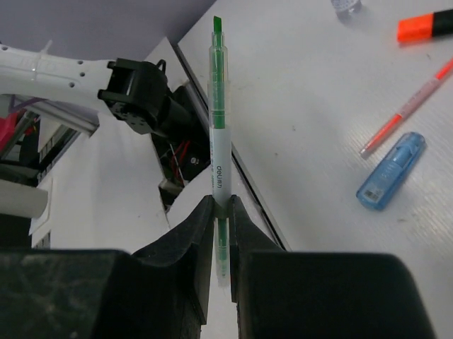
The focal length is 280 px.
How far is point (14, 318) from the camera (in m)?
0.030
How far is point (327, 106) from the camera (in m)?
0.341
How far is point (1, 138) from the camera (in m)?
1.119
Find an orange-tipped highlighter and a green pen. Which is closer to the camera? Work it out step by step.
Orange-tipped highlighter: at (436, 24), depth: about 28.1 cm
Green pen: at (219, 84), depth: about 12.0 cm
Depths: 12.0 < 28.1
Answer: green pen
